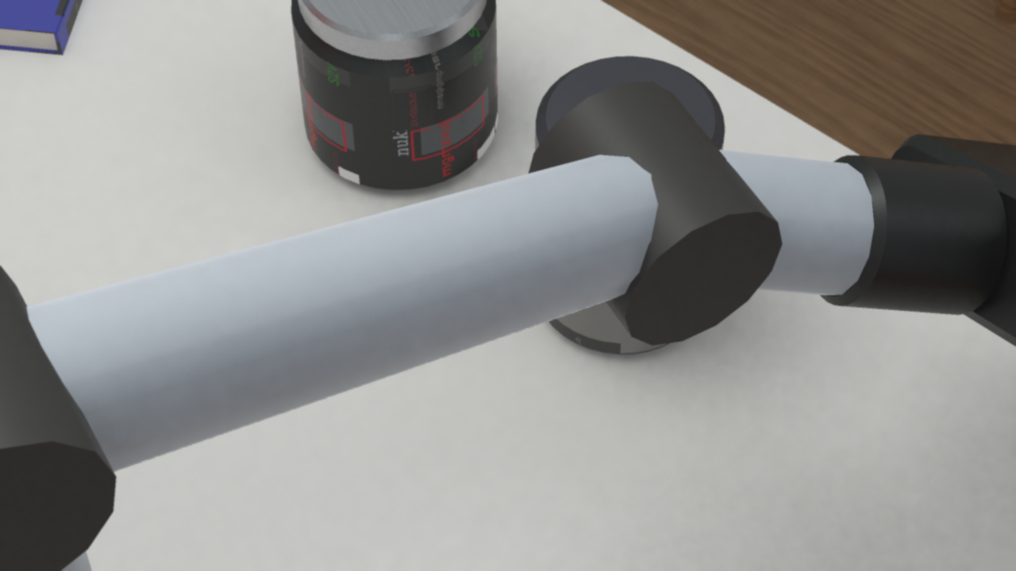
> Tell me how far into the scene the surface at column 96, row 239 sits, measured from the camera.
Close to 947mm.
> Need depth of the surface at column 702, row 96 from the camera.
Estimated at 847mm.
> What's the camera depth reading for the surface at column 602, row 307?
The surface at column 602, row 307 sits about 878mm away.
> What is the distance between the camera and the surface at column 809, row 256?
703mm, roughly.
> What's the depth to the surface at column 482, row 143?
The depth is 962mm.
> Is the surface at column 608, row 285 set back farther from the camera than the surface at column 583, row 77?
no
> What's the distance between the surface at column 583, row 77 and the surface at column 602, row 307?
Roughly 95mm in a straight line.
